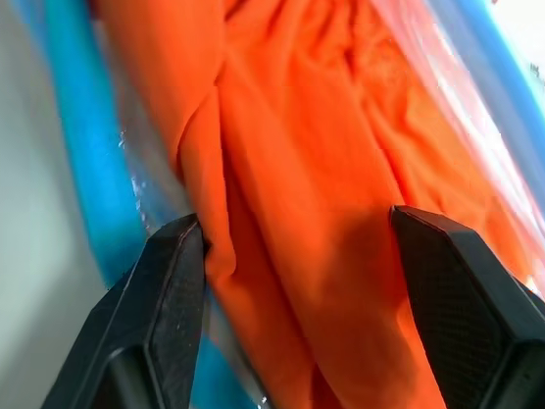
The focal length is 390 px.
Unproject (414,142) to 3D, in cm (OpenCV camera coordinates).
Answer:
(5.0, -2.2, 13.5)

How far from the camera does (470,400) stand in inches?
2.64

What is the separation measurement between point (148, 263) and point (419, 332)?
5.8 cm

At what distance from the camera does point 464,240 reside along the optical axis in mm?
75

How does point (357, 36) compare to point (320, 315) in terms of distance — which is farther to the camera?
point (357, 36)

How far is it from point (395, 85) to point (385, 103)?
0.47 inches

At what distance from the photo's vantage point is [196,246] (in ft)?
0.282

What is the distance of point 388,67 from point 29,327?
0.135m

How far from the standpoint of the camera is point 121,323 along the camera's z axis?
63 mm

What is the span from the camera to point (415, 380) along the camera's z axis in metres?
0.087

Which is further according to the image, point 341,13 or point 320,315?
point 341,13

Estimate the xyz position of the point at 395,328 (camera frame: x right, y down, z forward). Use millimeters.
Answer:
(29, 29, 90)

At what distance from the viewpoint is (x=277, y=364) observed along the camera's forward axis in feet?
0.297

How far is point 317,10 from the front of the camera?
0.138 m

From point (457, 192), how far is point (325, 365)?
0.082 meters

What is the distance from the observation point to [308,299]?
3.61 inches

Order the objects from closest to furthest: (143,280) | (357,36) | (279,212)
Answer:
(143,280)
(279,212)
(357,36)

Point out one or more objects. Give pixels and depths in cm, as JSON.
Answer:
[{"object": "cloth", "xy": [301, 157], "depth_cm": 10.7}]
